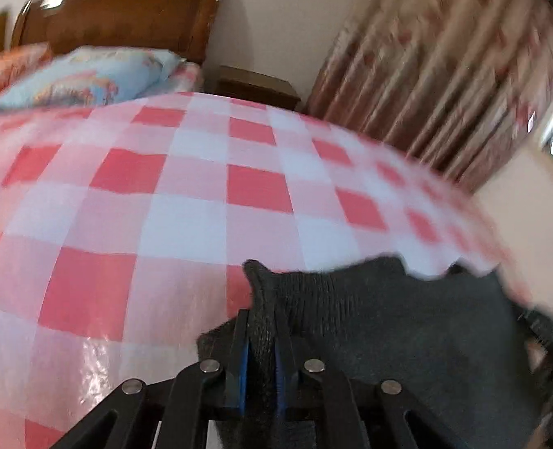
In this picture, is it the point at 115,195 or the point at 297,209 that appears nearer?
the point at 115,195

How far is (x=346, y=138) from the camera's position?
386 millimetres

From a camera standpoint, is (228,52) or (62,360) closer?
(62,360)

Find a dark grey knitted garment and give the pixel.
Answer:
(389, 332)

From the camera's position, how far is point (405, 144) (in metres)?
0.765

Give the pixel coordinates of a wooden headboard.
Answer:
(122, 12)

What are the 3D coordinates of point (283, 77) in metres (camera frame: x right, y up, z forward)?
(0.056, 0.953, 1.424)

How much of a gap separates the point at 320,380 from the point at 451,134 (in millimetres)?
726

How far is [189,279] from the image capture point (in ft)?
0.452

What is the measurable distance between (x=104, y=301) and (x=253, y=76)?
1491mm

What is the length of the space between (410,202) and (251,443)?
339mm

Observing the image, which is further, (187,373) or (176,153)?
(176,153)

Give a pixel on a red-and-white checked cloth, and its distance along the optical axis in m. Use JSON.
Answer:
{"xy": [184, 192], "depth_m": 0.183}

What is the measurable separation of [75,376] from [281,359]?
105 millimetres

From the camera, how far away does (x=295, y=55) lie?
131.0 cm

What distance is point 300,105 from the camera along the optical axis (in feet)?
5.081

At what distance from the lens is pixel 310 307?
14.7 centimetres

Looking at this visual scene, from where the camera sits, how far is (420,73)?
25.70 inches

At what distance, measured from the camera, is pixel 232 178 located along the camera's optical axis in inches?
8.37

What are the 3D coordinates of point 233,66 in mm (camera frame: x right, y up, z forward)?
(-247, 991, 1327)

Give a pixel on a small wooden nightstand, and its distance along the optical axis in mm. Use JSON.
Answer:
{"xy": [257, 85], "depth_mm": 1174}
